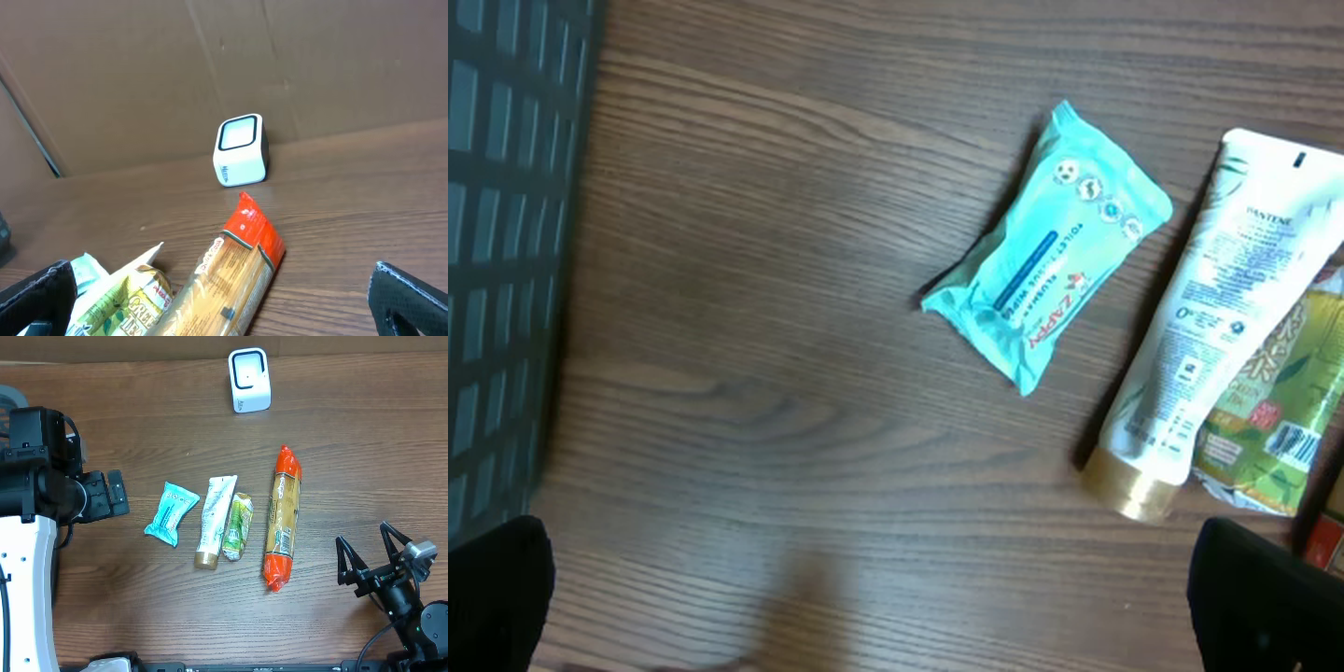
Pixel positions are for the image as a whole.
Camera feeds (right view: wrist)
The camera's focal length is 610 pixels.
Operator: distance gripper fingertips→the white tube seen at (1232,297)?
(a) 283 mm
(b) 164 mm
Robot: (a) 283 mm
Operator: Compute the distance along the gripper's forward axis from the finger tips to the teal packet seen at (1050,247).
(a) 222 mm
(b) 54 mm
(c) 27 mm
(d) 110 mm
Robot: (a) 222 mm
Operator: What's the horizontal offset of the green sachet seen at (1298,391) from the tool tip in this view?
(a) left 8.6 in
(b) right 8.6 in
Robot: (b) right 8.6 in
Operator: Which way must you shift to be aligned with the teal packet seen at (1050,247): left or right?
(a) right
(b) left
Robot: (a) right
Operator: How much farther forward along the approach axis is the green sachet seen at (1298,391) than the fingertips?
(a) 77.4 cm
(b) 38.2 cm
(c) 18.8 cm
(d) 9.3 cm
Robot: (c) 18.8 cm
